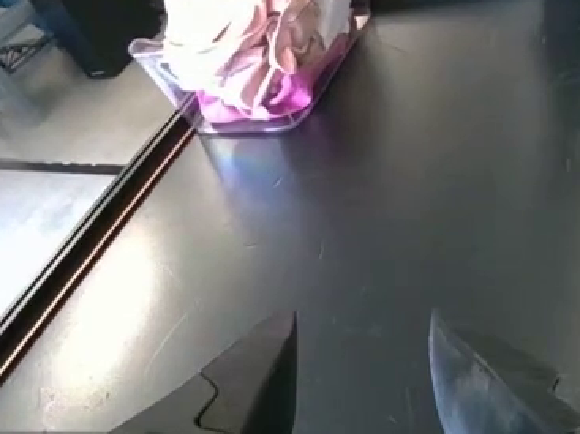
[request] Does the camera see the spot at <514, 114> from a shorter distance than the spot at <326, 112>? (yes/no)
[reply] Yes
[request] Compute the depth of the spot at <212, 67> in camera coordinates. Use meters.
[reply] 0.498
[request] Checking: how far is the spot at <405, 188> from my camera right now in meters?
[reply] 0.389
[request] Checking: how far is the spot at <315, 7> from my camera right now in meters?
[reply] 0.499
